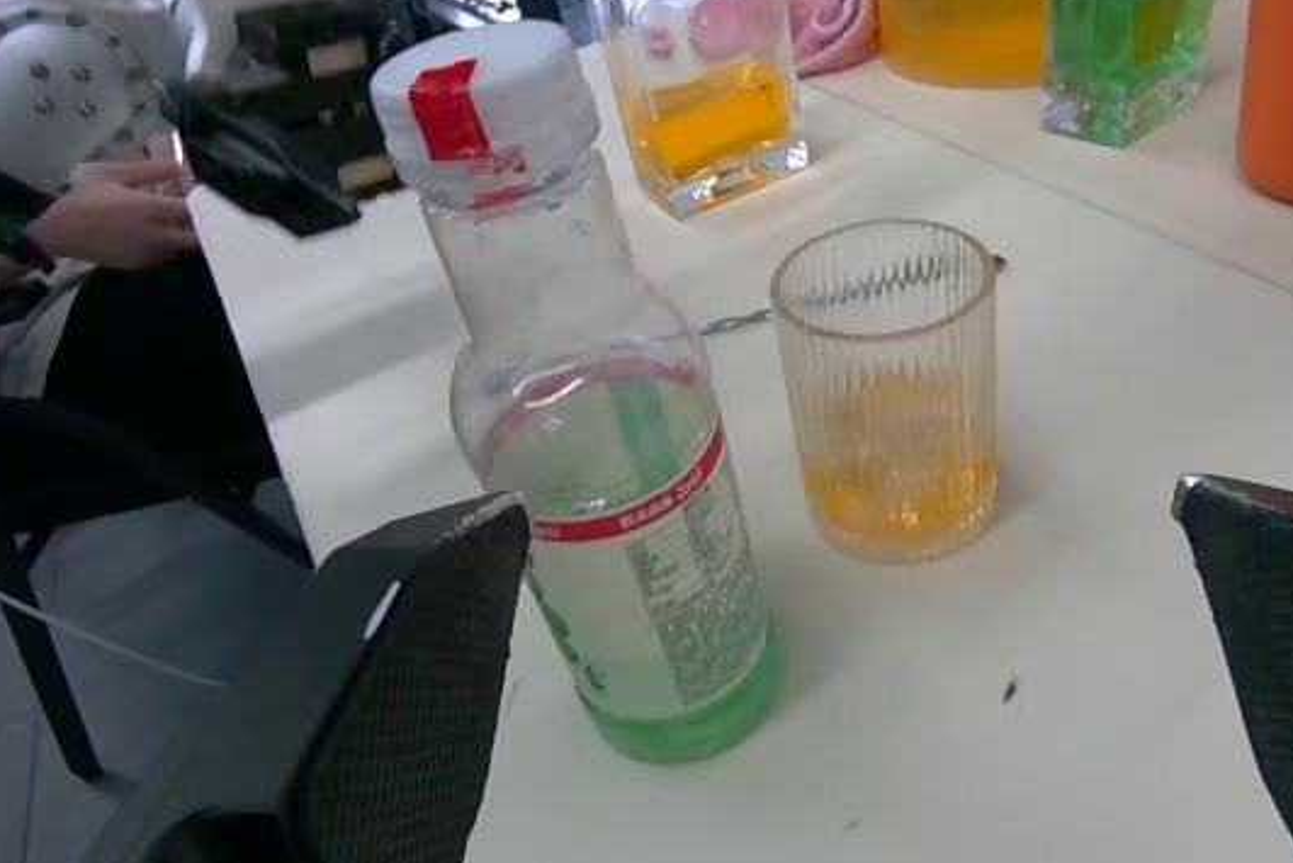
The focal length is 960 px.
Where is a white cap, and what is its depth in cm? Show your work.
Location: (487, 105)
Edges: (387, 144), (583, 79)
Size in the image = sqrt((583 - 387)^2 + (144 - 79)^2) = 206 px
True size: about 3.8 cm
Distance = focal length * true size / size in the image = 960 * 3.8 / 206 = 17.7 cm
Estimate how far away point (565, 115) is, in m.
0.175
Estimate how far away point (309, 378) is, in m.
0.459
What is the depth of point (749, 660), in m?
0.266
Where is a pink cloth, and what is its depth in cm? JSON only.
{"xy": [832, 20], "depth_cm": 66.4}
